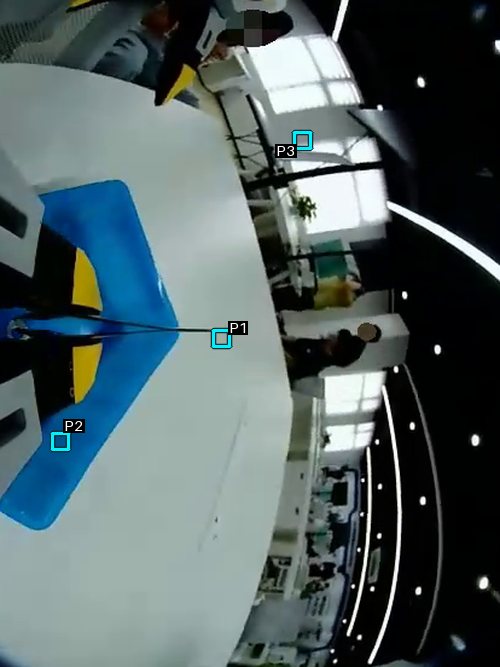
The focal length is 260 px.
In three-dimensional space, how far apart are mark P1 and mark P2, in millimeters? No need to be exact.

319 millimeters

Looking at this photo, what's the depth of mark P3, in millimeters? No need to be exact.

The depth is 3049 millimeters.

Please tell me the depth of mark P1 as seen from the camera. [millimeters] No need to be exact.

Maybe 409 millimeters.

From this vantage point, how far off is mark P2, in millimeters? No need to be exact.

It's 98 millimeters away.

